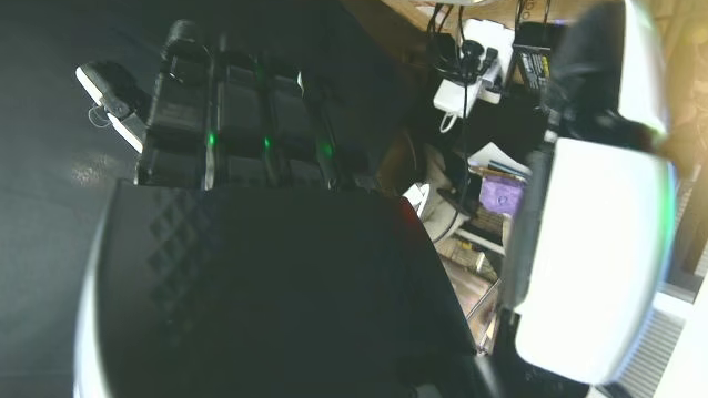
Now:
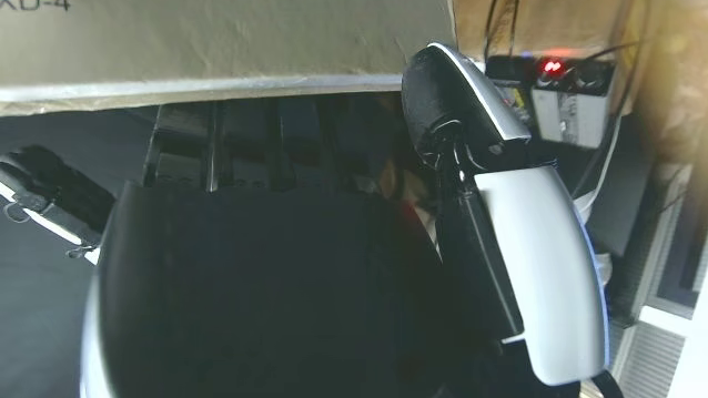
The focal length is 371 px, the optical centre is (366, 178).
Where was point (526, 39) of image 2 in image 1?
[561, 7]
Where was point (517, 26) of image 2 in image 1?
out of view
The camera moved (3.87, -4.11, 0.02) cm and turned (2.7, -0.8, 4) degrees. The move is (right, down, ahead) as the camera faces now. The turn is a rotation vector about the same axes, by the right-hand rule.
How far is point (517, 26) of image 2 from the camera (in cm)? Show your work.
Same point in image 1: out of view, so can't triangulate
Depth by eye ≈ 54.8 cm
